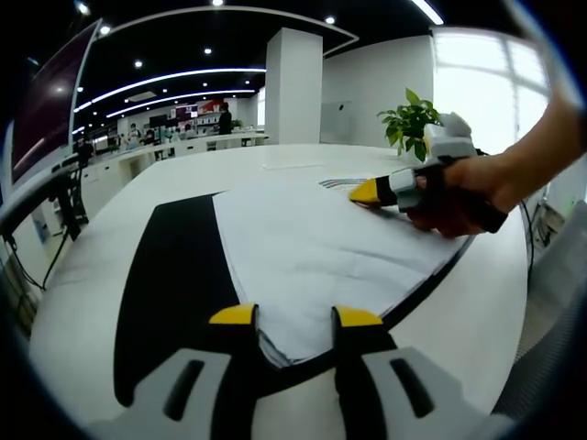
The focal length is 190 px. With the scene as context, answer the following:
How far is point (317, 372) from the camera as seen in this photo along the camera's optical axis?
3.28 inches

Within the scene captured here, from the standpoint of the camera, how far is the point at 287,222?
8.99 inches

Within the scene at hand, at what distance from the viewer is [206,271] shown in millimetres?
153

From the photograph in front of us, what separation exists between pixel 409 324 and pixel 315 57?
11.256 ft

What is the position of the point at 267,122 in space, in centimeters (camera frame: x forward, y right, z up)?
(285.6, -46.8, 159.4)

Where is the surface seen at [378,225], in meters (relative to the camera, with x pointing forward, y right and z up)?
(0.217, 0.099, -0.006)

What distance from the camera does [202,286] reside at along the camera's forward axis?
0.14m

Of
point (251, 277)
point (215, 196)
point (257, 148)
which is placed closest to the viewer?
point (251, 277)

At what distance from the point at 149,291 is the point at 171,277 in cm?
2.7

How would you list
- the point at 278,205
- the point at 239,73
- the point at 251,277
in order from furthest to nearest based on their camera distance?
the point at 239,73 > the point at 278,205 > the point at 251,277

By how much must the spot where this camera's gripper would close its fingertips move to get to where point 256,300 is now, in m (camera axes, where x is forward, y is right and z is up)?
(0.014, -0.032, 0.000)

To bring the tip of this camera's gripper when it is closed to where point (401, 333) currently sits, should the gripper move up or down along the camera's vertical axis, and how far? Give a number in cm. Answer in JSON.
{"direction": "down", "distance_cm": 2.0}

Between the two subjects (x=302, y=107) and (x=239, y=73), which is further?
(x=239, y=73)

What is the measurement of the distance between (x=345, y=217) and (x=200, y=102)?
7.44 meters

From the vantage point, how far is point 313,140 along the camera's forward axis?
2.98 meters

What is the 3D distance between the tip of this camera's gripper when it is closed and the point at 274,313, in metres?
0.02

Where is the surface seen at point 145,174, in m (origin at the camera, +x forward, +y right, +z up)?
(0.533, -0.549, 0.165)

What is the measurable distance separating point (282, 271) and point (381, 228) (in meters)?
0.13

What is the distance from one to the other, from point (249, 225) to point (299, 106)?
2.92m

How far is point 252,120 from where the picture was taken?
619.0 centimetres

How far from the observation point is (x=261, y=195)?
306 millimetres

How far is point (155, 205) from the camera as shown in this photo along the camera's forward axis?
28.4cm

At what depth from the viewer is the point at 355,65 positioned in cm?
255.9

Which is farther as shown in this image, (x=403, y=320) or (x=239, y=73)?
(x=239, y=73)

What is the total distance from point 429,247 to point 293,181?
0.872 ft

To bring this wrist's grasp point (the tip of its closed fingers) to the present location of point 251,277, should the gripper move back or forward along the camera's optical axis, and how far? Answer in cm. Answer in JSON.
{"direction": "forward", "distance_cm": 3.5}
